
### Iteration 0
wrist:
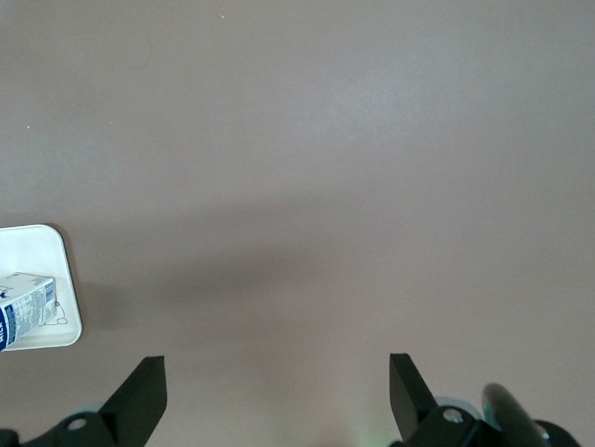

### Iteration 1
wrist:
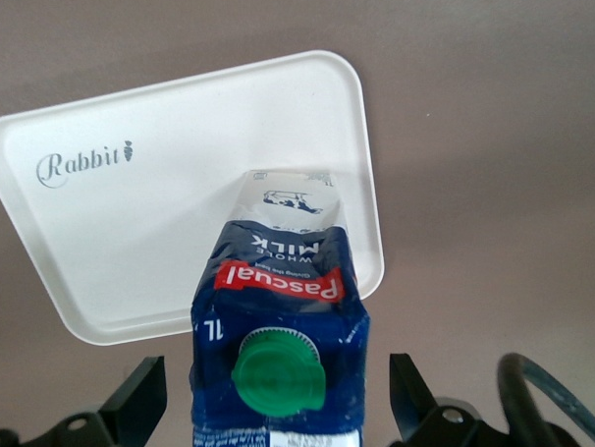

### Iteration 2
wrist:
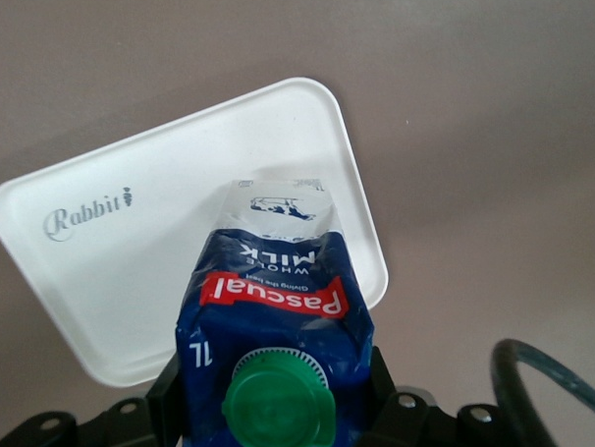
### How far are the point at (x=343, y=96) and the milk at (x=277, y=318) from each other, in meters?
I get 0.226 m.

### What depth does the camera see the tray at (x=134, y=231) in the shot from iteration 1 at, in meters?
About 0.331 m from the camera.

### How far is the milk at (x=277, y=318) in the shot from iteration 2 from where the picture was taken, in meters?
Approximately 0.131 m.

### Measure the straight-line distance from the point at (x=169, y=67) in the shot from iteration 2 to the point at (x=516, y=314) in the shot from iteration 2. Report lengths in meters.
I'd say 0.396 m.

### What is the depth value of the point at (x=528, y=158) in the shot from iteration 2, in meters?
Roughly 0.329 m.

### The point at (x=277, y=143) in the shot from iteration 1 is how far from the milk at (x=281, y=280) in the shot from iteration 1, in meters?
Close to 0.166 m.

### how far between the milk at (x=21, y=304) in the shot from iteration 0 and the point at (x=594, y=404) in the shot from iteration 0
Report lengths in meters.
Just about 0.959 m.

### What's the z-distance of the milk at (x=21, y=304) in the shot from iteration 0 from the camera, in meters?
Around 0.576 m.

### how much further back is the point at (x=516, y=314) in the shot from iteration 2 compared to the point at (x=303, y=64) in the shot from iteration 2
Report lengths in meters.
Something like 0.083 m.

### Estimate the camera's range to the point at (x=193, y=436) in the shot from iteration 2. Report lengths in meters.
Roughly 0.129 m from the viewpoint.

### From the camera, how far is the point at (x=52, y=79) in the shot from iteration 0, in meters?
0.591 m or so.

